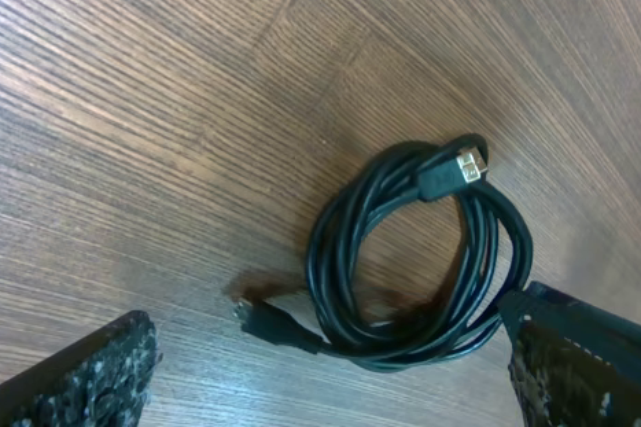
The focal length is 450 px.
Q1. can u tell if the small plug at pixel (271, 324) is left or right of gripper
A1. left

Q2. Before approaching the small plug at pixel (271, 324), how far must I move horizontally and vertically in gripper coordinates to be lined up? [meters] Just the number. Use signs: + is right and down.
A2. [-0.032, 0.081]

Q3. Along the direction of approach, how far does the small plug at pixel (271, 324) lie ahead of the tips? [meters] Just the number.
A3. 0.087

